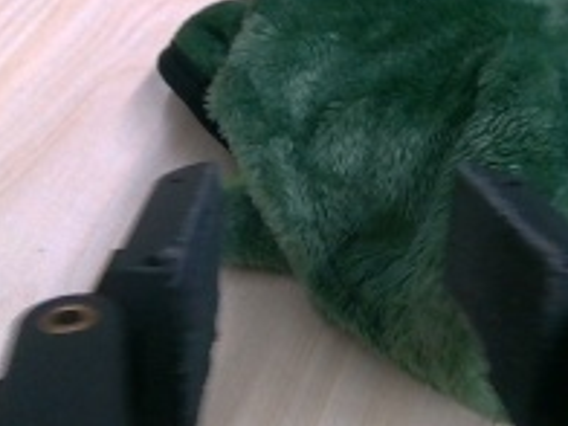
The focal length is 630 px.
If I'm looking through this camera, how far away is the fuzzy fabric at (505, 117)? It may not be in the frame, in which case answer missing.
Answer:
~0.132 m.
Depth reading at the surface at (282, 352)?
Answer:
~0.181 m.
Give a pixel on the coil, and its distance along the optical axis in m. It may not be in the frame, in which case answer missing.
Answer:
missing
